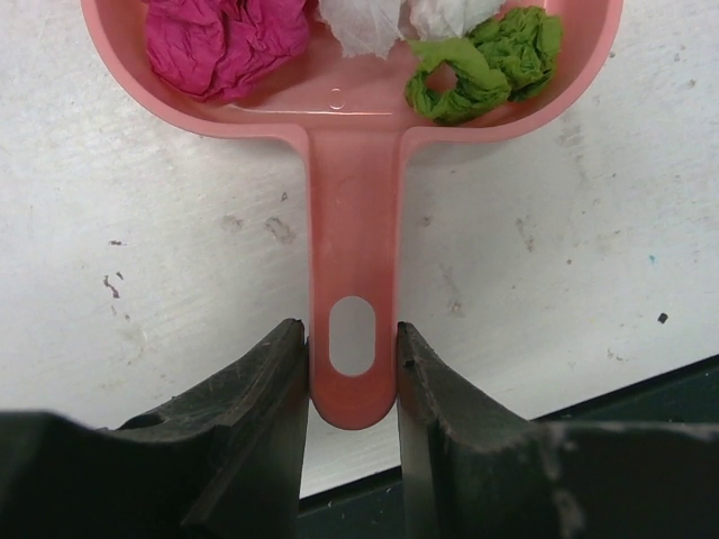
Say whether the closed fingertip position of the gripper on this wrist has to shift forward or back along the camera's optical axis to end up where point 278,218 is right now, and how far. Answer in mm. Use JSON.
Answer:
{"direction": "forward", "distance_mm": 23}

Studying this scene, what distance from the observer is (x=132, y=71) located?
0.416 ft

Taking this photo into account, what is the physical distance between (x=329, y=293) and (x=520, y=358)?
0.098 meters

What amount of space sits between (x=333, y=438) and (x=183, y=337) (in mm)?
71

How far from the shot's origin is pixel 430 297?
0.184 metres

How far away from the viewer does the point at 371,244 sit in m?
0.133

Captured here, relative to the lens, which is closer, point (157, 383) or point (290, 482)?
point (290, 482)

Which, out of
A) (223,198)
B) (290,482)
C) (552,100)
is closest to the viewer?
(290,482)

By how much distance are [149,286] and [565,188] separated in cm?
15.5

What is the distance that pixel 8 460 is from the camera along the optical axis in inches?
1.26

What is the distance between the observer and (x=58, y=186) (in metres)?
0.163

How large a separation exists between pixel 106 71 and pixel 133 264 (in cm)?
6.3

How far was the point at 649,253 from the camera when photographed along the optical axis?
0.187 meters

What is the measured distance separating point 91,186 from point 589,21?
0.529 ft

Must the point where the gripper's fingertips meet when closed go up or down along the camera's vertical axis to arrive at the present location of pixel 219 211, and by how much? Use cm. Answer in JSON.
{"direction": "up", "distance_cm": 3.9}

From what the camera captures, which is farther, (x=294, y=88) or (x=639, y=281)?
(x=639, y=281)

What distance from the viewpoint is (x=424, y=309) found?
0.185m

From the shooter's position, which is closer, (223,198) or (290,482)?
(290,482)

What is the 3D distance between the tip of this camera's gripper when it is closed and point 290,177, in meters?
0.058

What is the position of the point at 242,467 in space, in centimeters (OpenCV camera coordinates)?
(-1.6, 2.7, 6.7)

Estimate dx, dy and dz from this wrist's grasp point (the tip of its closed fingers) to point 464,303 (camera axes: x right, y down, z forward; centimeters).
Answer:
(4.3, -0.6, 3.7)

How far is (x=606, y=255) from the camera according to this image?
18.6cm

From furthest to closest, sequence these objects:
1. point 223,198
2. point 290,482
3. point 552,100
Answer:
point 223,198
point 552,100
point 290,482

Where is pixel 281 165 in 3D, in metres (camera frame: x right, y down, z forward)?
(-0.027, -0.036, 0.168)

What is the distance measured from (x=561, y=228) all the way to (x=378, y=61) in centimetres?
9.3

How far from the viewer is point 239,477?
66 mm

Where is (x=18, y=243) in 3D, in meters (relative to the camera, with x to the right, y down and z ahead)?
(-0.116, -0.009, 0.167)
